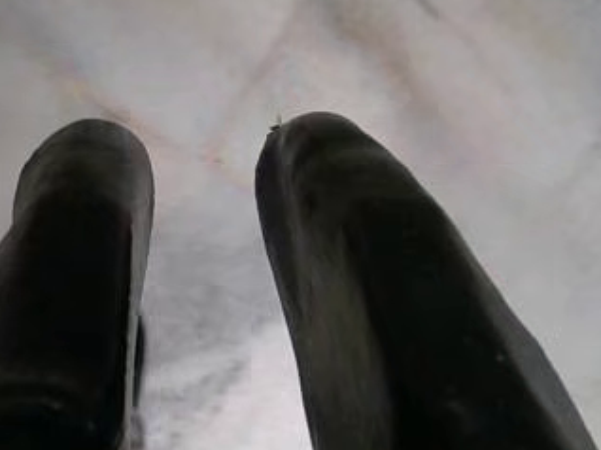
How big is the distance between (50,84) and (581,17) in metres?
0.432

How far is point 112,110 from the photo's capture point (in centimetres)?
59.1

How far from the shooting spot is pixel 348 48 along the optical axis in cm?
62.5

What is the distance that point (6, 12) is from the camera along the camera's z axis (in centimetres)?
57.2

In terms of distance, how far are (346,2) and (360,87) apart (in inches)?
2.67

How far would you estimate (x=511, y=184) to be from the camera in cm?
65.9

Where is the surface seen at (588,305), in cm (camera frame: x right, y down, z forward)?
(23.9, 6.8, 67.9)

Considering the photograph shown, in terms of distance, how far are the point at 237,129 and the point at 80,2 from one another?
0.517 ft

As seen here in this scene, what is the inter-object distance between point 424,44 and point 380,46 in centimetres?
3.6

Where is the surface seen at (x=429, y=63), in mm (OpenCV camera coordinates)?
(102, -130, 639)

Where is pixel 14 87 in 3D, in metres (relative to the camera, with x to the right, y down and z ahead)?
(-0.224, -0.108, 0.575)

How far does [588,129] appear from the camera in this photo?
670mm

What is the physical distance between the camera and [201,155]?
60.7 cm

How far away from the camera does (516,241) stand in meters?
0.663

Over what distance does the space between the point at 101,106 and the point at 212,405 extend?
25.8 centimetres

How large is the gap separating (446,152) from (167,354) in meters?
0.281

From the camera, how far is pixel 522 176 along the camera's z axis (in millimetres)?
660

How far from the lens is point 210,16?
1.977 feet
